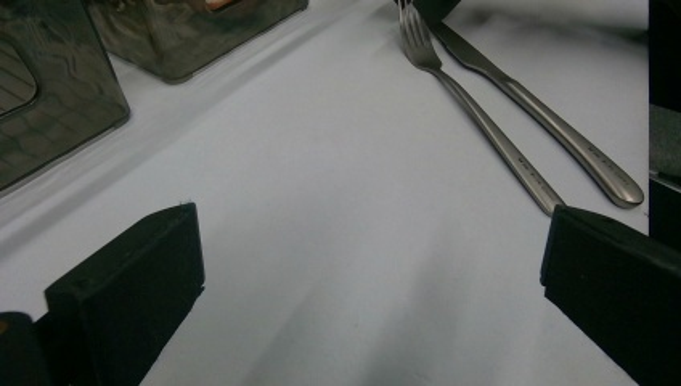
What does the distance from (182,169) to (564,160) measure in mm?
213

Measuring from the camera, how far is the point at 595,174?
0.192 metres

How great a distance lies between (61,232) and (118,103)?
7.2 centimetres

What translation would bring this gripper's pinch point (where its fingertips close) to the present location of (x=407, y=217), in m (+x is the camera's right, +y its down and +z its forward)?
(0.023, 0.004, 0.056)

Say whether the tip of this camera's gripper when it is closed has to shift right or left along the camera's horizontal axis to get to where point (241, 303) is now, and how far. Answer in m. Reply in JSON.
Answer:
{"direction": "left", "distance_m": 0.049}

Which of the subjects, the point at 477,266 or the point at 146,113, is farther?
the point at 146,113

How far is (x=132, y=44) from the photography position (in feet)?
0.674

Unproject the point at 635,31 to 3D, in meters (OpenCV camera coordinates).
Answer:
(0.272, -0.150, 0.320)

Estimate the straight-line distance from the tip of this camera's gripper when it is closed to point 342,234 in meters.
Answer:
0.049

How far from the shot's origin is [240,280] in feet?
0.467

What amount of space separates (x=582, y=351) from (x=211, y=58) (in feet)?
0.819

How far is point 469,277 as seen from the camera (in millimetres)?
152

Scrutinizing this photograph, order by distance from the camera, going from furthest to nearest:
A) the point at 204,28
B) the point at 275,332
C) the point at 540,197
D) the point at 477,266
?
the point at 204,28
the point at 540,197
the point at 477,266
the point at 275,332

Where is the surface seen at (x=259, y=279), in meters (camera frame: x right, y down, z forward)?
(-0.034, 0.035, 0.143)

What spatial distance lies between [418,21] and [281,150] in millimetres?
158

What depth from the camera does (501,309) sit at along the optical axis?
0.144 meters

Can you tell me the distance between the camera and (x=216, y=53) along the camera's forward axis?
0.227 meters

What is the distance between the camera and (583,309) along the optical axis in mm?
72

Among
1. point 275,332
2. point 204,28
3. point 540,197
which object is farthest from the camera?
point 204,28

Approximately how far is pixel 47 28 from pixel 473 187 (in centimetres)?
20.4

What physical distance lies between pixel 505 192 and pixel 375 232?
0.077 metres

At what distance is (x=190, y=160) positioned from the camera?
0.180 meters

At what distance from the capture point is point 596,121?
0.230 meters

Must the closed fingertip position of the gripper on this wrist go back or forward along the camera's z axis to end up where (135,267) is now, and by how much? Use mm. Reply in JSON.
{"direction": "back", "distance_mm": 51}

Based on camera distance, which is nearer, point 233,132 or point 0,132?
point 0,132

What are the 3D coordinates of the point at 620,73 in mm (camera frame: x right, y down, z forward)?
(220, -94, 271)

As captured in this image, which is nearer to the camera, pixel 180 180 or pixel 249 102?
pixel 180 180
